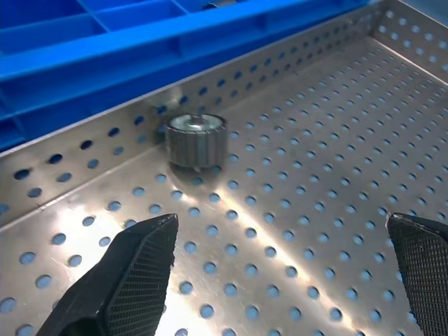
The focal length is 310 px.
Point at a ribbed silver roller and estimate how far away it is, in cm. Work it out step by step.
Position in the image: (196, 138)
Opposite edges: (166, 141), (226, 141)
Apparent size = 226 - 166 = 60 px
Physical size ~ 3.6 cm
Depth = focal length * physical size / apparent size = 310 * 3.6 / 60 = 18.6 cm
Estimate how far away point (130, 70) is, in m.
0.186
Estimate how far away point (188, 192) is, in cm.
19.7
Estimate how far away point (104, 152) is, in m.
0.181
